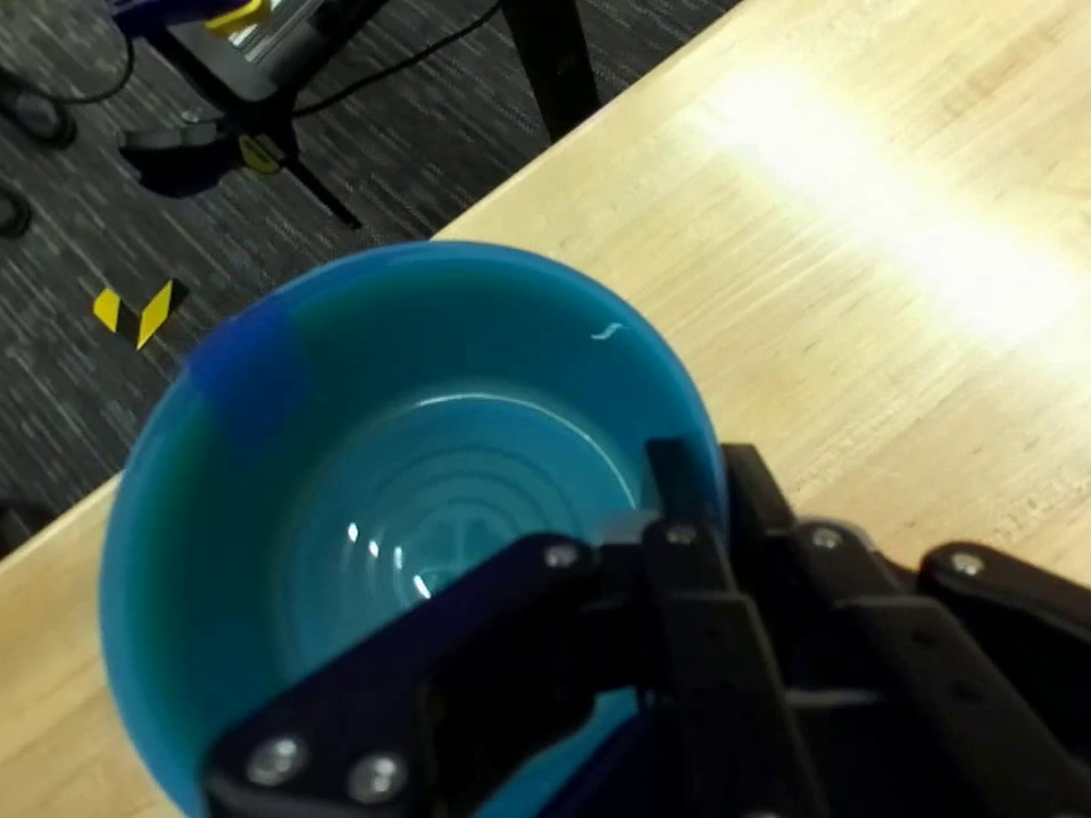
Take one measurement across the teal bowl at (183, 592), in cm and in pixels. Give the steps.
True size ≈ 12.4 cm
Opposite edges: (102, 633), (639, 317)
Size in the image = √((639 − 102)² + (633 − 317)²) = 623 px
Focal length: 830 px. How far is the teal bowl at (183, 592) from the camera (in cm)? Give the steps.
Distance = focal length × true size / size in the image = 830 × 12.4 / 623 = 16.5 cm
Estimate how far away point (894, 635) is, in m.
0.10
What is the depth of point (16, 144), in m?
1.65
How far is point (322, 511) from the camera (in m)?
0.20
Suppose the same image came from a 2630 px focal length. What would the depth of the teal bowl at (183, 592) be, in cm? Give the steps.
Distance = focal length × true size / size in the image = 2630 × 12.4 / 623 = 52.3 cm
